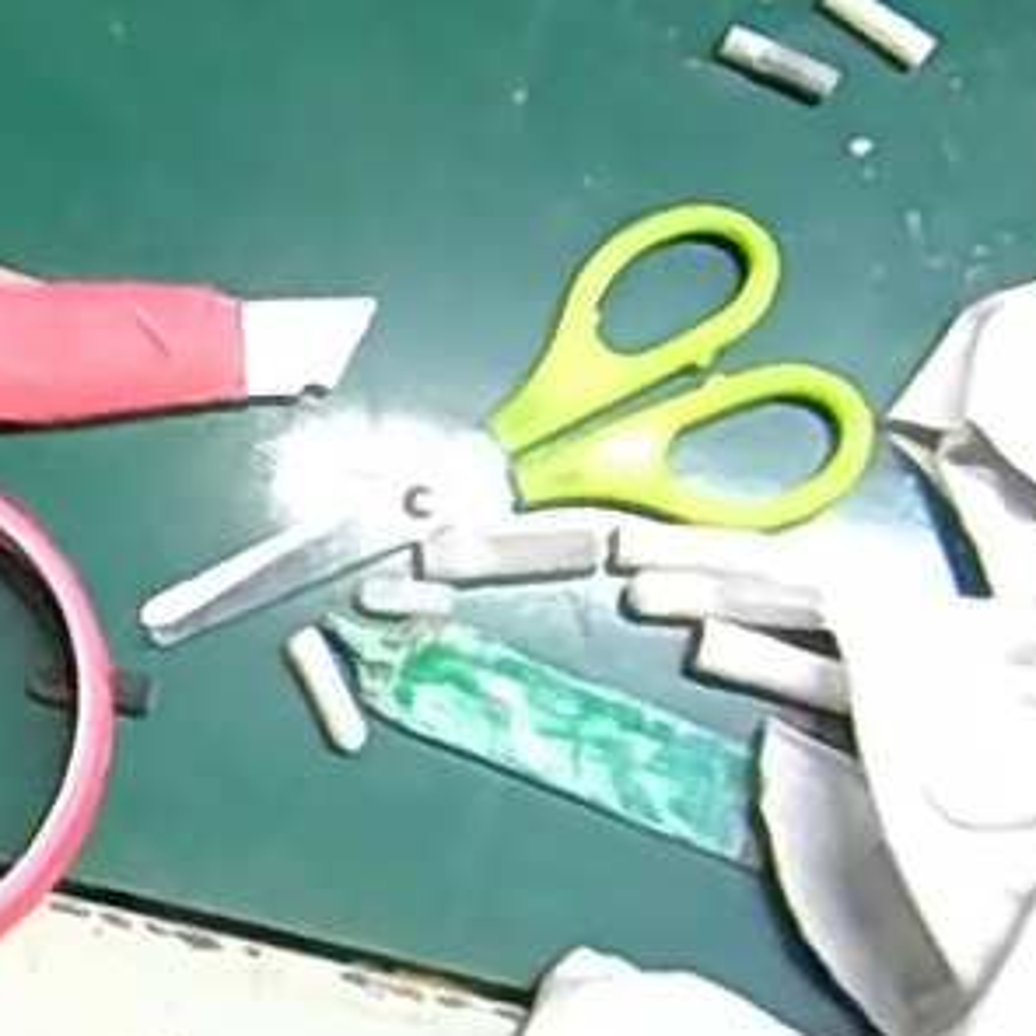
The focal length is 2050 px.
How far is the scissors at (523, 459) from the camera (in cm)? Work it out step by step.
Edges: (142, 604), (865, 467)
True span parallel to the image plane ≈ 13.1 cm
Span in the image = √((865 − 142)² + (604 − 467)²) = 736 px
Depth = focal length × true span ÷ span in the image = 2050 × 13.1 ÷ 736 = 36.5 cm
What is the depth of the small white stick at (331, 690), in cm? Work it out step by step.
Edges: (298, 628), (359, 753)
True span parallel to the image plane ≈ 2.4 cm
Span in the image = √((359 − 298)² + (753 − 628)²) = 139 px
Depth = focal length × true span ÷ span in the image = 2050 × 2.4 ÷ 139 = 35.4 cm
